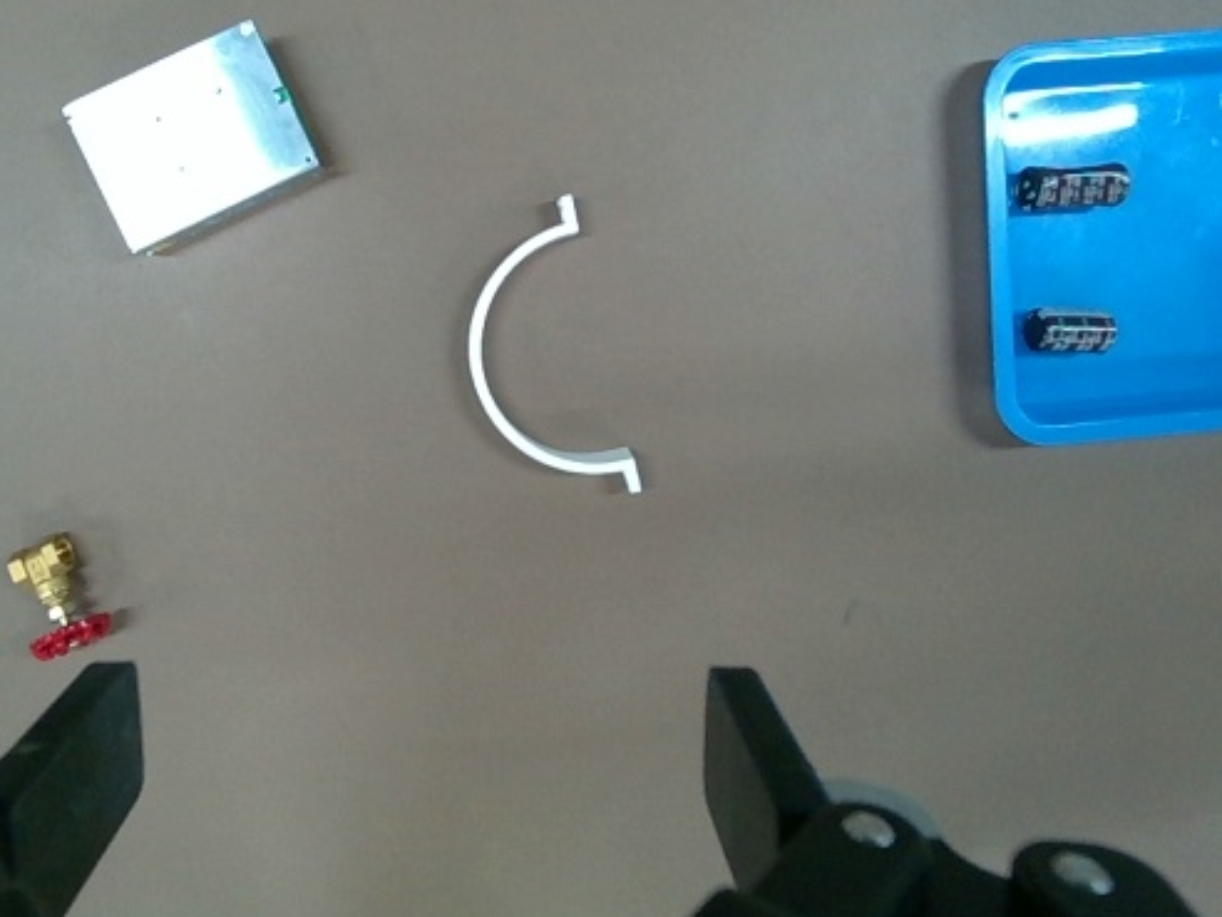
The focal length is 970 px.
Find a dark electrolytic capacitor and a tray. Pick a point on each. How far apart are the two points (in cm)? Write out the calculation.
Dark electrolytic capacitor: at (1056, 331), depth: about 63.9 cm
Tray: at (1173, 108), depth: about 65.5 cm
Offset across the image: about 17.9 cm
Depth offset = 65.5 - 63.9 = 1.6 cm
Distance = sqrt(offset across the image^2 + depth offset^2) = sqrt(17.9^2 + 1.6^2) = 18.0 cm
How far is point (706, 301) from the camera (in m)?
0.654
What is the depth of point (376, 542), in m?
0.656
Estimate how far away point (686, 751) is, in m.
0.675
